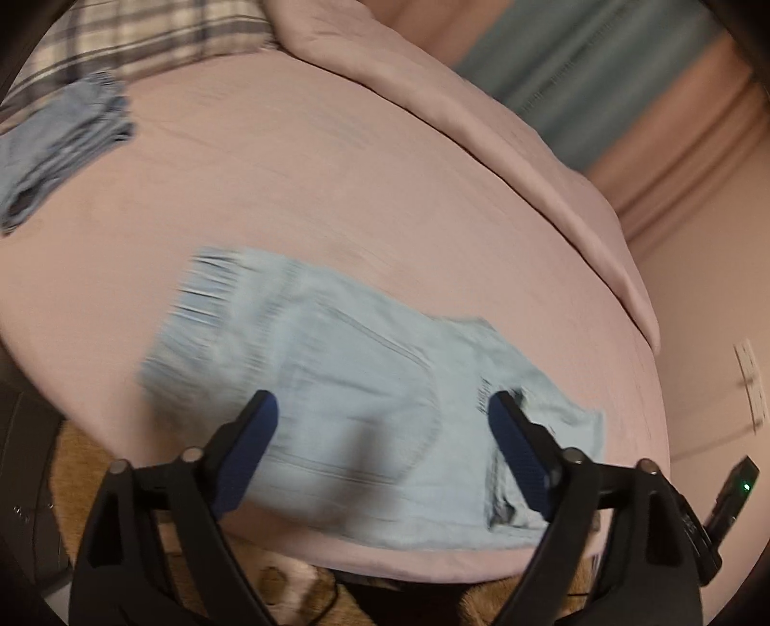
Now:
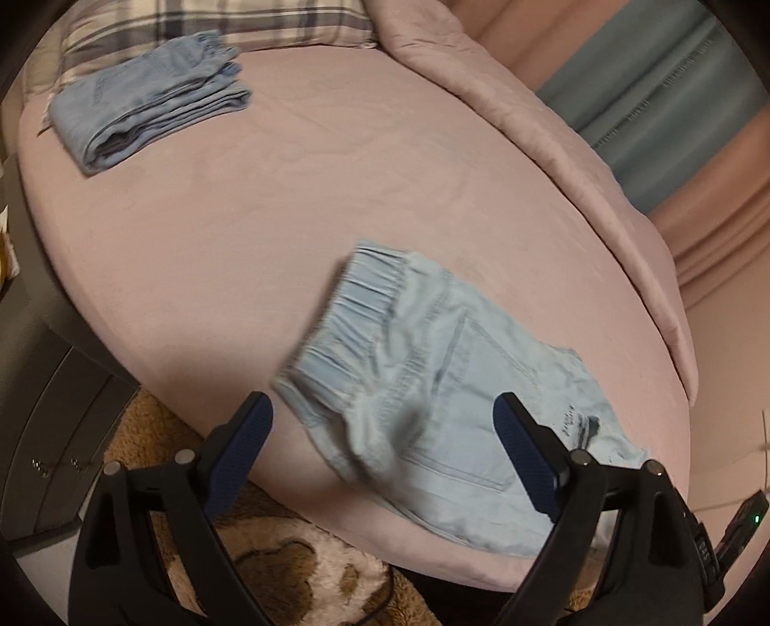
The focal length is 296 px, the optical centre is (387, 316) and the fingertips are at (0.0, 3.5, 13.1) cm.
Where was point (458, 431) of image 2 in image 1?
[324, 425]
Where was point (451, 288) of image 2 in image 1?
[299, 278]
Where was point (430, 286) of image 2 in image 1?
[266, 281]
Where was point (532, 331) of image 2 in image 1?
[420, 306]
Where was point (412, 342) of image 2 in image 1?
[246, 339]
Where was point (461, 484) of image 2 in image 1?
[338, 480]
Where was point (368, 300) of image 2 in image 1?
[199, 305]
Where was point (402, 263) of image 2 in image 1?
[234, 264]
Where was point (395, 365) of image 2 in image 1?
[233, 364]
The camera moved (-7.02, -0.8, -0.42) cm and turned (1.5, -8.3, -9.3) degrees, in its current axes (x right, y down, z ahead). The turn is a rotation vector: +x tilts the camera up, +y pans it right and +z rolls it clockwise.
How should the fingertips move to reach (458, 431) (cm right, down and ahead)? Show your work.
Same point in image 1: (324, 425)
Lens distortion: too large to triangulate
Depth ≈ 16.9 cm
Right of the camera ≈ 4.4 cm
Down from the camera ≈ 7.1 cm
From the fingertips = (right, down, depth) - fingertips = (4.4, 7.1, 16.9) - (0.0, 3.5, 13.1) = (4.4, 3.6, 3.8) cm
Would closing now pinch that exact spot? no
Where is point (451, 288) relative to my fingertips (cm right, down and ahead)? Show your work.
Same point in image 1: (299, 278)
Lens distortion: small
With the camera's turn undone = (299, 278) rotated by (-1.5, 8.3, 9.3) degrees = (350, 277)
Shift in x = 350 - 451 = -101 px
Pixels from centre = 350 - 387 = -37 px
Depth = (focal length × move right - pixels from centre × move ahead) / shift = (296 × (-7.02) - (-37) × (-0.42)) / (-101) = (-2077.92 - 15.54) / (-101) = -2093.46 / (-101) = 20.7 cm
Right of the camera = (x - centre x) × depth / focal length = (451 - 387) × 20.7 / 296 = 4.5 cm
Down from the camera = (y - centre y) × depth / focal length = (288 - 316) × 20.7 / 296 = -2.0 cm
From the fingertips = (right, down, depth) - fingertips = (4.5, -2.0, 20.7) - (0.0, 3.5, 13.1) = (4.5, -5.5, 7.6) cm
Would closing now pinch that exact spot? no
